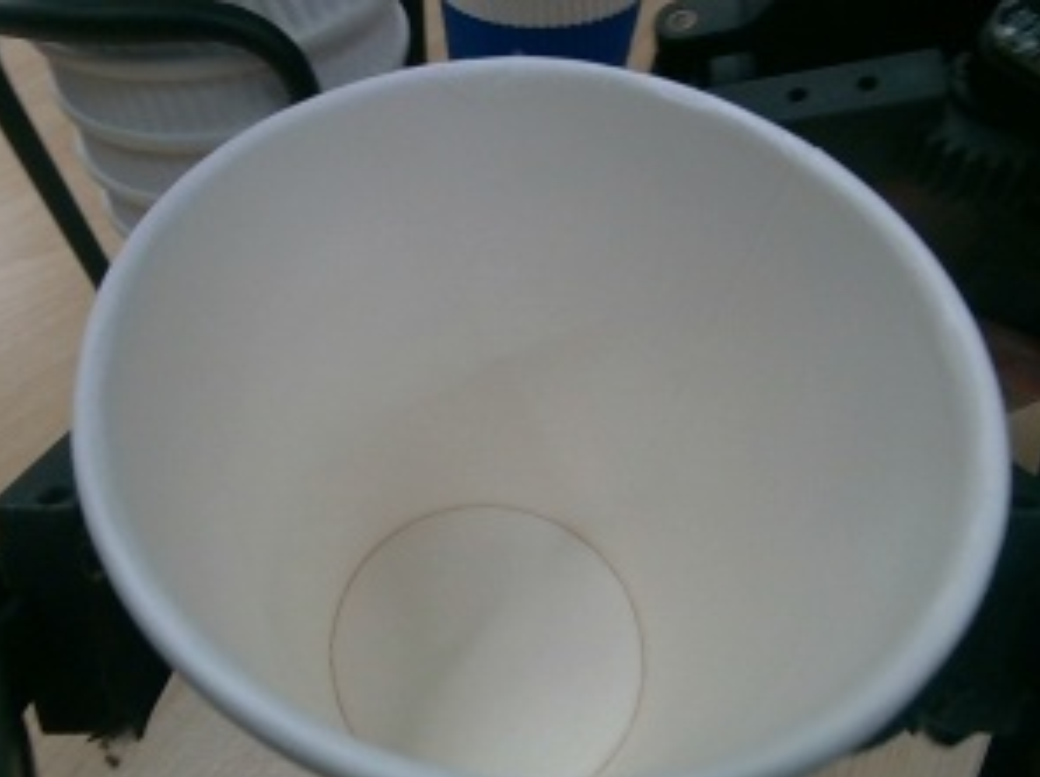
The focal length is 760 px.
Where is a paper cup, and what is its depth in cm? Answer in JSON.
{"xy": [541, 453], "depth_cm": 12.3}
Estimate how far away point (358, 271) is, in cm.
9.3
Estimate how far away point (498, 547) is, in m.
0.13
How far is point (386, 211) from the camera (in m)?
0.09
